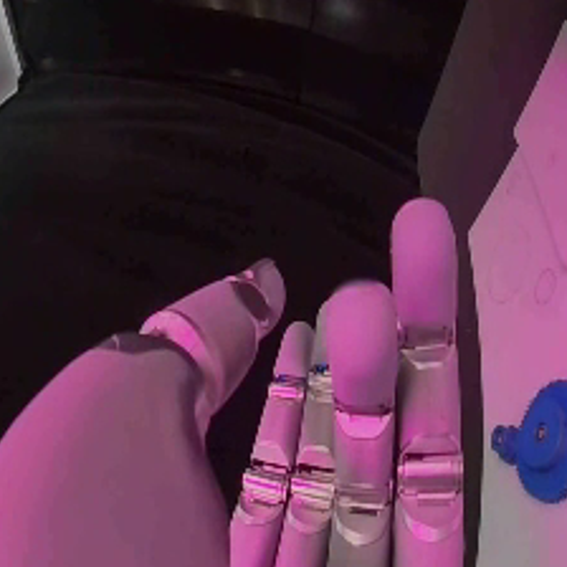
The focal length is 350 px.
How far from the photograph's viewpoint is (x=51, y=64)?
4.091 feet

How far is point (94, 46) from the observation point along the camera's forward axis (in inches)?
47.19

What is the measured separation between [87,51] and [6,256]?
0.866m

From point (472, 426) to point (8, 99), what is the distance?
174.1 centimetres

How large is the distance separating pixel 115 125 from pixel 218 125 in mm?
337

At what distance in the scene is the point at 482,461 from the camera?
262 millimetres

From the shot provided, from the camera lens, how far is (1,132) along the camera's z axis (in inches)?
40.21

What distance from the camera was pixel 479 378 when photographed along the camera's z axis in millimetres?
312

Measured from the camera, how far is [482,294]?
0.350 meters

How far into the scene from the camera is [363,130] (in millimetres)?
1239

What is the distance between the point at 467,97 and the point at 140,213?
73.0cm

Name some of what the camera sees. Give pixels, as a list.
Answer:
- gear [553,431]

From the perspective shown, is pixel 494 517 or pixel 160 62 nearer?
pixel 494 517

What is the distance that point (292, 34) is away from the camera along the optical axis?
43.34 inches

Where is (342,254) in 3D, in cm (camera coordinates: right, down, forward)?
(14.6, -6.0, 87.5)

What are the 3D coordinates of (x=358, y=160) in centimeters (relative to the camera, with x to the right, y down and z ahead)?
(24.1, -31.7, 111.9)

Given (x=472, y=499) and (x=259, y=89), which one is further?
(x=259, y=89)

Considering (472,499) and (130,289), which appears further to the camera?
(130,289)
